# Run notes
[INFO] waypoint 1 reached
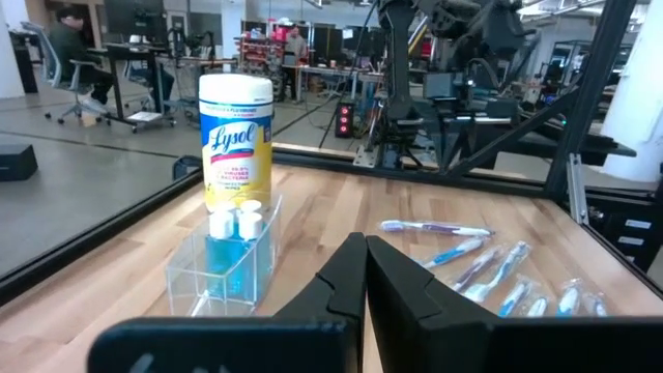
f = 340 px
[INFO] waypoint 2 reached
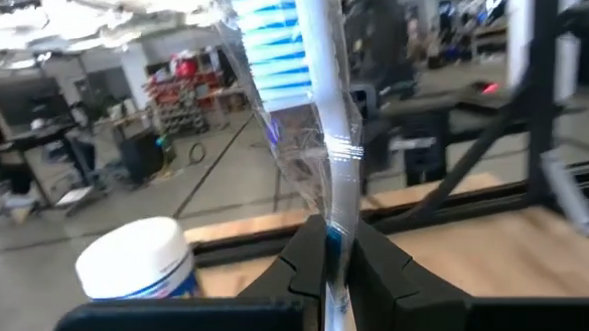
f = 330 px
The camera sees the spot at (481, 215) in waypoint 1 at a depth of 0.52 meters.
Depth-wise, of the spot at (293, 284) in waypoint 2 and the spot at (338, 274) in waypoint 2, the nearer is the spot at (293, 284) in waypoint 2.
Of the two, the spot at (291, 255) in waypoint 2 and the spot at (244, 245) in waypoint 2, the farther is the spot at (244, 245) in waypoint 2.
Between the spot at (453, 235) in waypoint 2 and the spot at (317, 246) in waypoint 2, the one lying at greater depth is the spot at (453, 235) in waypoint 2.
